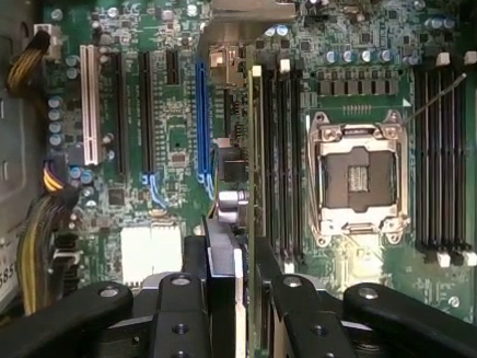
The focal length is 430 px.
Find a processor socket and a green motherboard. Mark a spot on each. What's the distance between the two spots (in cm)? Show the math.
Processor socket: pixel (357, 161), depth ≈ 32.1 cm
Green motherboard: pixel (355, 47), depth ≈ 31.9 cm
Gap across the image ≈ 8.4 cm
Depth gap = 32.1 - 31.9 = 0.2 cm
Total distance = √(gap across the image² + depth gap²) = √(8.4² + 0.2²) = 8.4 cm
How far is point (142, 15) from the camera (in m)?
0.317
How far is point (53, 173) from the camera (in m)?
0.292
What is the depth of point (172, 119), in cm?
32.1
